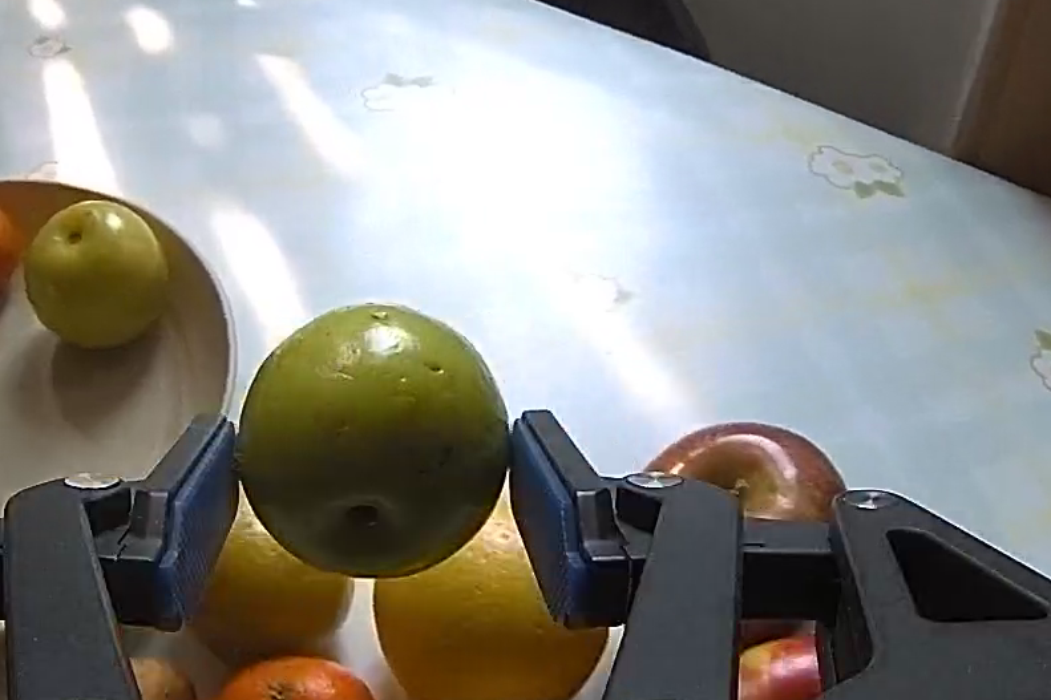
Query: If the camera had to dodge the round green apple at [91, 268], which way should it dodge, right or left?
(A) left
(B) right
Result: (B)
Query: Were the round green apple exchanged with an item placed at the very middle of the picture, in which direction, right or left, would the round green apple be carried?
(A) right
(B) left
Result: (A)
